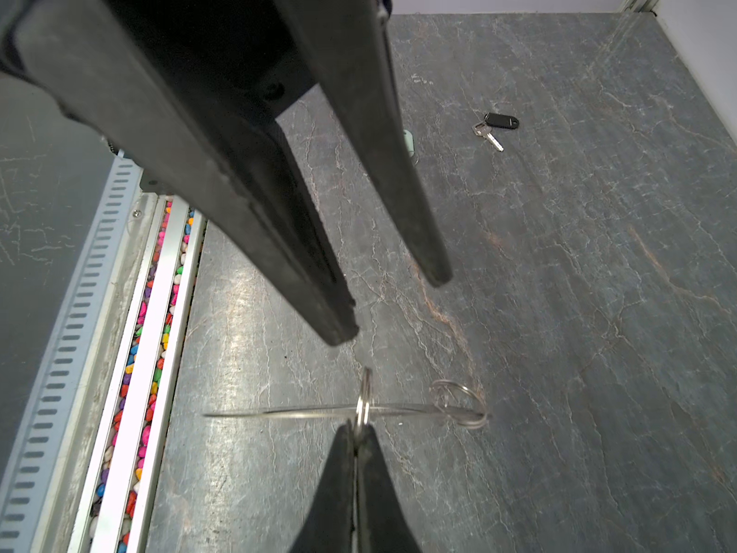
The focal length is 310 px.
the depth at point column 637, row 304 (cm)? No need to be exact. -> approx. 35 centimeters
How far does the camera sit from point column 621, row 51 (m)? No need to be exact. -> approx. 0.51 meters
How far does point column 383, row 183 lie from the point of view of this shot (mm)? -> approx. 62 millimeters
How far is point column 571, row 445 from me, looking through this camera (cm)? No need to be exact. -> approx. 30 centimeters
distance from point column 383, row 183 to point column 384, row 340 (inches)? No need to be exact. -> approx. 11 inches
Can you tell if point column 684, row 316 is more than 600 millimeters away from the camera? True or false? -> false
